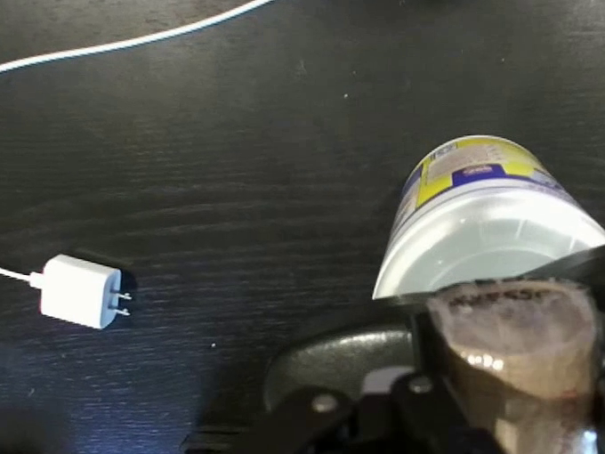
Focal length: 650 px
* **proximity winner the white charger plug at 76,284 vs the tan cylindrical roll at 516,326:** the tan cylindrical roll
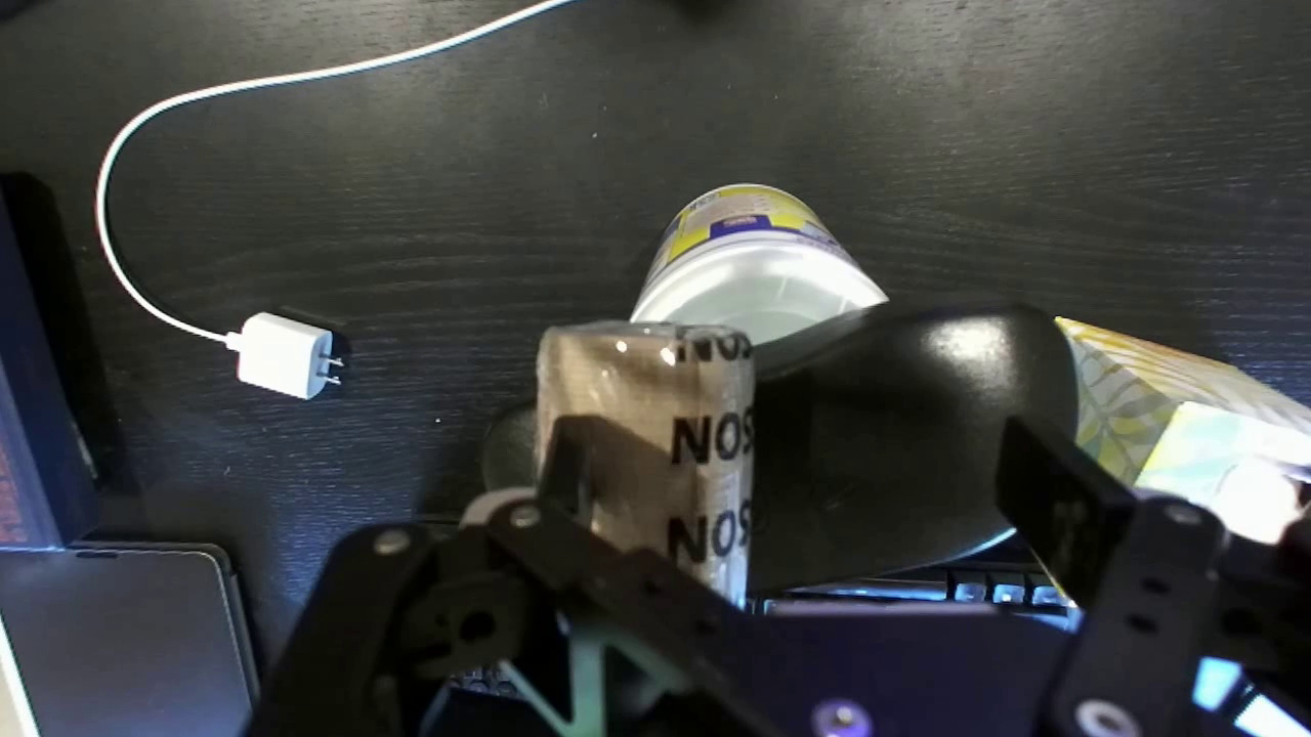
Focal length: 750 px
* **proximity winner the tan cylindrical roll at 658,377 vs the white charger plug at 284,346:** the tan cylindrical roll
